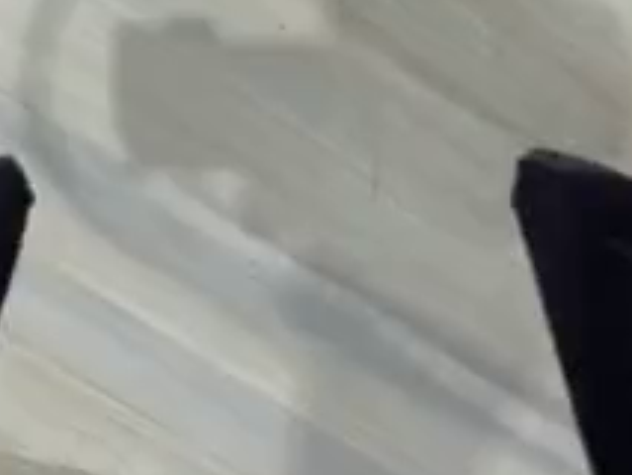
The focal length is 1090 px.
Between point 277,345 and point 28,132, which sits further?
point 277,345

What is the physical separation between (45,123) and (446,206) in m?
0.16

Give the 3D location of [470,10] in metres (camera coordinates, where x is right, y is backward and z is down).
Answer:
(0.058, -0.408, -0.086)

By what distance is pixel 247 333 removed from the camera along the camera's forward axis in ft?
1.49

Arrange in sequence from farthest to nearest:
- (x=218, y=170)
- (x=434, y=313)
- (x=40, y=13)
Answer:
(x=434, y=313), (x=218, y=170), (x=40, y=13)

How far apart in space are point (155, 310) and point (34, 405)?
67 millimetres

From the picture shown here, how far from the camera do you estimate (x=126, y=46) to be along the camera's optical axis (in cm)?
40.5

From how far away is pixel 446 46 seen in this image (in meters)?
0.41

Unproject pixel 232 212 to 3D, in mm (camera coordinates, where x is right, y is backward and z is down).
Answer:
(-33, -432, -10)

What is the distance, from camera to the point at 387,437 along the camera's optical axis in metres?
0.47

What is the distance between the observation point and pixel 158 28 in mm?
403

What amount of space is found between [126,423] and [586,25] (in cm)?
24.7

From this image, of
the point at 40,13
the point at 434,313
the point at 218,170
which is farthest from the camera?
the point at 434,313

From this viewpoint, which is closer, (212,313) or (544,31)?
(544,31)

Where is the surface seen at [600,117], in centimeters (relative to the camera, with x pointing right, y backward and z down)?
(11.1, -42.7, -4.8)

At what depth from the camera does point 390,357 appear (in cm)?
46.1

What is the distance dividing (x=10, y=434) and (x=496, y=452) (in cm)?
20.6

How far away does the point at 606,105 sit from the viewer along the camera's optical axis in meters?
0.42

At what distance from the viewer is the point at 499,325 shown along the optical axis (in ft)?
1.50

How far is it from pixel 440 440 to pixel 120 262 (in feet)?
0.51

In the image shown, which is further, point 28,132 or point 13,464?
point 13,464

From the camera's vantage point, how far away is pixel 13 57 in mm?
403

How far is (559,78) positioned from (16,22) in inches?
8.23
